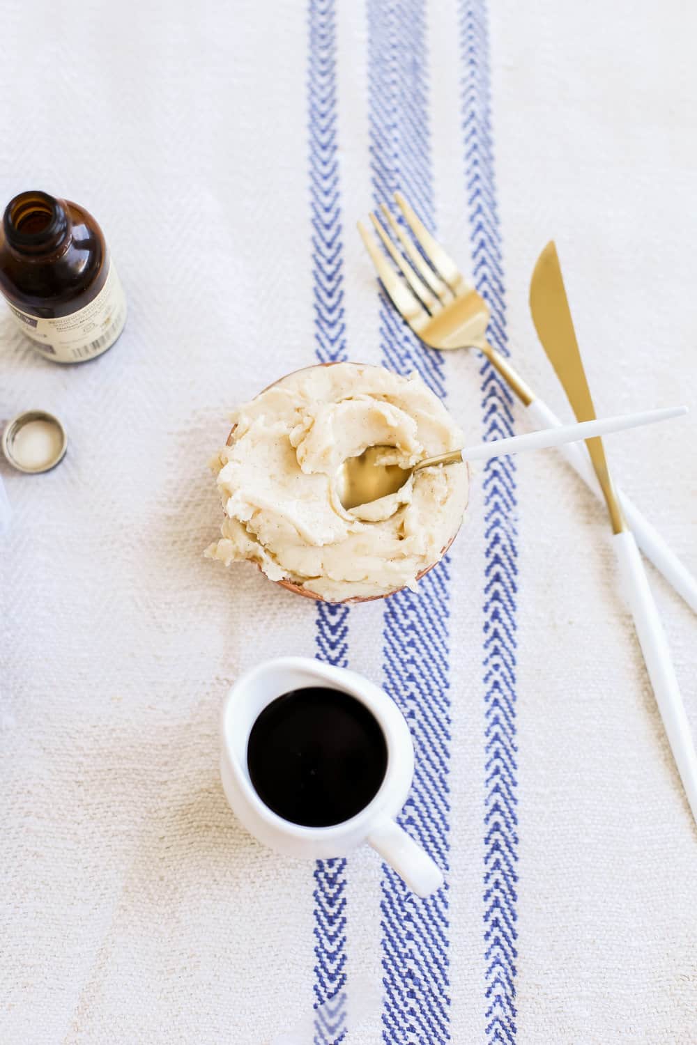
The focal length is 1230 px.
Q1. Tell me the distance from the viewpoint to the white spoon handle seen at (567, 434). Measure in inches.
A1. ~15.6 inches

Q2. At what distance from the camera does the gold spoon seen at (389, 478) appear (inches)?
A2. ~17.8 inches

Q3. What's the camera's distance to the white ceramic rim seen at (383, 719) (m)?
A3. ~0.409 meters

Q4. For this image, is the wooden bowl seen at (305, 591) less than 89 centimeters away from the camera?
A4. yes

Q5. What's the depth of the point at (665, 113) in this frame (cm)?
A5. ~51.8 centimeters

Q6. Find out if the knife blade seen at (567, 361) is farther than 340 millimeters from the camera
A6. yes

